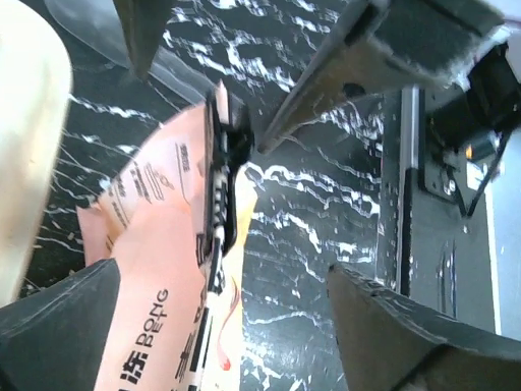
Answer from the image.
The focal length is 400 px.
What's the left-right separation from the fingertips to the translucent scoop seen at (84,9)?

Roughly 142 millimetres left.

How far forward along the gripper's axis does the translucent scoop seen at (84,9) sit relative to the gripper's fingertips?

Close to 337 millimetres.

